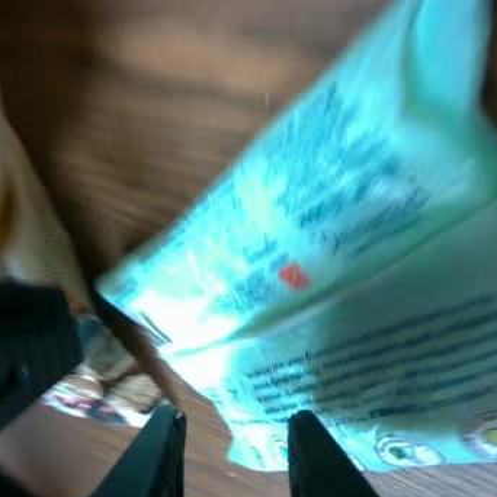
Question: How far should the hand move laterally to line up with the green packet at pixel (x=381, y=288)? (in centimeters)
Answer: 2.3 to the right

